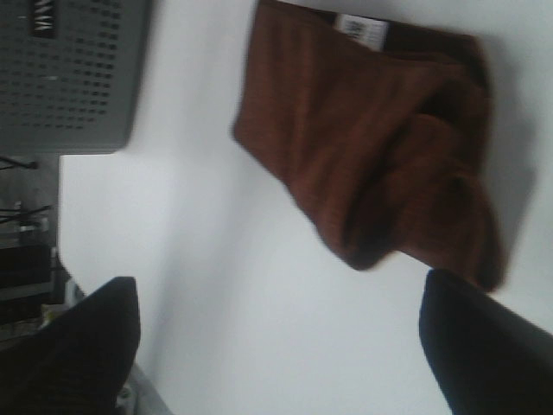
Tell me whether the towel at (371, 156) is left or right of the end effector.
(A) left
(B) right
B
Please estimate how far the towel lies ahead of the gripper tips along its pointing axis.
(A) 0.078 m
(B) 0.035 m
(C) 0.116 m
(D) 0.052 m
A
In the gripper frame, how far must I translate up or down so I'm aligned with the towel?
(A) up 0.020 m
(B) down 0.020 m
A
